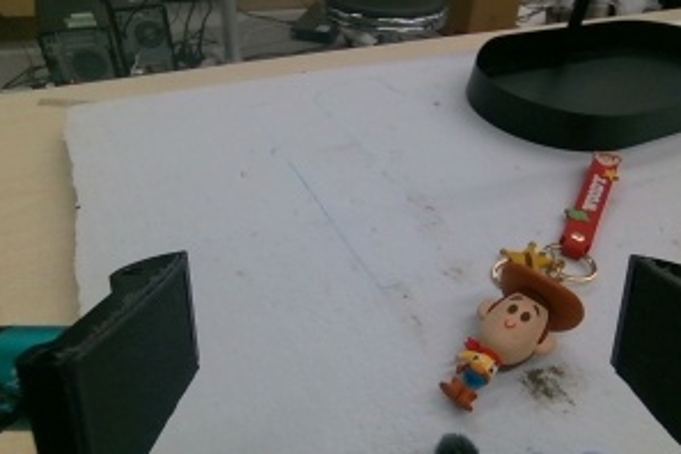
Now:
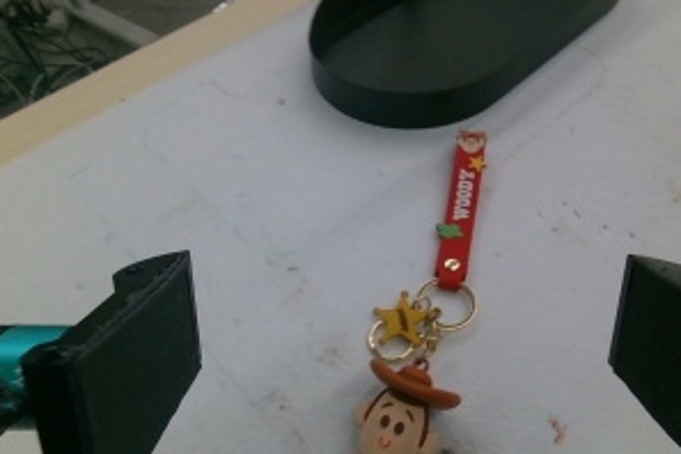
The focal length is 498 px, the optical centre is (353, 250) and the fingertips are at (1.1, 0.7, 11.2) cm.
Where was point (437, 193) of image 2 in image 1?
[567, 191]
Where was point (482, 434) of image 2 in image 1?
[591, 366]
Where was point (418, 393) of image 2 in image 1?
[549, 291]
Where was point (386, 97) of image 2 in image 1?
[535, 109]
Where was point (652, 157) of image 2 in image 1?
out of view
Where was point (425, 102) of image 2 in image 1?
[567, 122]
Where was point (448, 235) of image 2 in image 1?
[576, 217]
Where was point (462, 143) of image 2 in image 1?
[598, 158]
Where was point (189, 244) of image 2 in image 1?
[342, 170]
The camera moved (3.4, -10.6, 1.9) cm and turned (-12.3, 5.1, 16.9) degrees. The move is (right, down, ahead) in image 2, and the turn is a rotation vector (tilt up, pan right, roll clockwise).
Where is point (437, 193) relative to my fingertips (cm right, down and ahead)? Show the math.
Match in image 1: (567, 191)
Lens distortion: small
Without the rotation = (567, 191) rotated by (12.3, -5.1, -16.9) degrees = (486, 27)
Parallax in y = 27 - 193 = -166 px
Pixels from centre = 27 - 250 = -223 px
Depth = (focal length * move down - pixels from centre * move ahead) / parallax = (498 * (-10.6) - (-223) * 1.9) / (-166) = (-5278.8 - (-423.7)) / (-166) = -4855.1 / (-166) = 29.2 cm
Right of the camera = (x - centre x) * depth / focal length = (437 - 353) * 29.2 / 498 = 4.9 cm
Down from the camera = (y - centre y) * depth / focal length = (193 - 250) * 29.2 / 498 = -3.3 cm
From the fingertips = (right, down, depth) - fingertips = (4.9, -3.3, 29.2) - (1.1, 0.7, 11.2) = (3.8, -4.0, 18.0) cm
If I closed now, would that point be between the fingertips? no
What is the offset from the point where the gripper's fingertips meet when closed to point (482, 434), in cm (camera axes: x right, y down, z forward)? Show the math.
Match in image 1: (591, 366)
Lens distortion: small
Without the rotation = (591, 366) rotated by (12.3, -5.1, -16.9) degrees = (543, 193)
Parallax in y = 193 - 434 = -241 px
Pixels from centre = 193 - 250 = -57 px
Depth = (focal length * move down - pixels from centre * move ahead) / parallax = (498 * (-10.6) - (-57) * 1.9) / (-241) = (-5278.8 - (-108.3)) / (-241) = -5170.5 / (-241) = 21.5 cm
Right of the camera = (x - centre x) * depth / focal length = (482 - 353) * 21.5 / 498 = 5.6 cm
Down from the camera = (y - centre y) * depth / focal length = (434 - 250) * 21.5 / 498 = 7.9 cm
From the fingertips = (right, down, depth) - fingertips = (5.6, 7.9, 21.5) - (1.1, 0.7, 11.2) = (4.5, 7.2, 10.3) cm
If I closed now, would that point be between the fingertips? no
